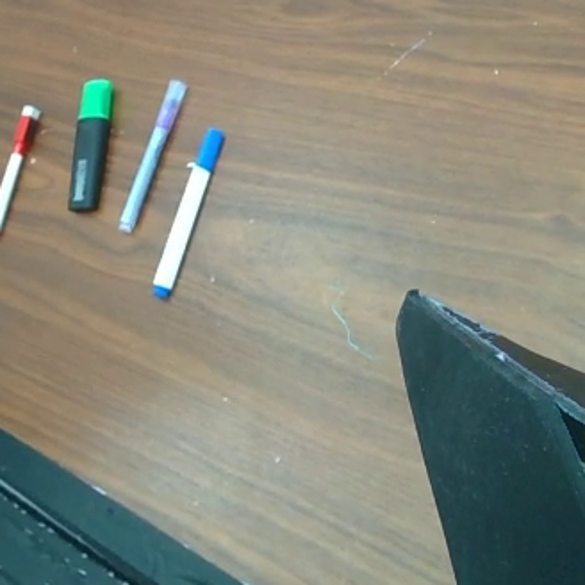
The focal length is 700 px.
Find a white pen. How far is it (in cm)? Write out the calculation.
Location: (211, 145)
Edge pixels: (158, 297), (217, 129)
Size in the image = sqrt((217 - 158)^2 + (297 - 129)^2) = 178 px
Physical size ≈ 12.4 cm
Distance = focal length * physical size / size in the image = 700 * 12.4 / 178 = 48.8 cm
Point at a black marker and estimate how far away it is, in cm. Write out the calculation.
Location: (91, 134)
Edge pixels: (82, 212), (100, 79)
Size in the image = sqrt((100 - 82)^2 + (212 - 79)^2) = 134 px
Physical size ≈ 10.7 cm
Distance = focal length * physical size / size in the image = 700 * 10.7 / 134 = 55.9 cm
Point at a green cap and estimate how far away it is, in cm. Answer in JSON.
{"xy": [97, 91], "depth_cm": 54.5}
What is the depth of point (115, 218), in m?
0.519
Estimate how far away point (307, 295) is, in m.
0.433
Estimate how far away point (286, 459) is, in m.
0.407
